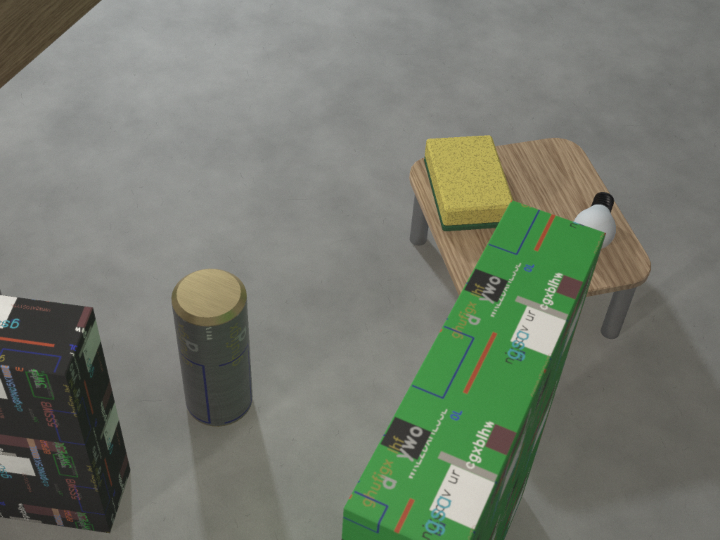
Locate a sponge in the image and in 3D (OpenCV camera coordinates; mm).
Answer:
(467, 182), at (88, -72, 851)

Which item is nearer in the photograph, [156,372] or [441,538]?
[441,538]

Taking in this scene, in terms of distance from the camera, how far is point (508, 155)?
0.91 meters

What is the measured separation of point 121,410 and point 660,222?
529mm

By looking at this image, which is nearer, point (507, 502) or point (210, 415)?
point (507, 502)

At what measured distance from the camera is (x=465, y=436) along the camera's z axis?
0.48 meters

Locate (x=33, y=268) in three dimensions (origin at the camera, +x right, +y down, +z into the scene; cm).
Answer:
(-28.9, -0.2, 91.6)

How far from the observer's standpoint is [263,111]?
1.07 metres

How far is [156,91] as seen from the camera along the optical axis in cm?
108.8

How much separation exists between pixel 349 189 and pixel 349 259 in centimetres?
9.1

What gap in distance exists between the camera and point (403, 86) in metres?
1.11

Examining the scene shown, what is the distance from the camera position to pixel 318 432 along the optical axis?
2.675 feet

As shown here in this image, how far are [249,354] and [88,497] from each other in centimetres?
15.4

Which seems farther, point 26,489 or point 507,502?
point 26,489

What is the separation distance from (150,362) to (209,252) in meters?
0.13

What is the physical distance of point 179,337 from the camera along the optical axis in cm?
74.3

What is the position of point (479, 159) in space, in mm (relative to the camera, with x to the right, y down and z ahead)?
(100, -93, 870)

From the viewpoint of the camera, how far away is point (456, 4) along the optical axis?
1.22 metres
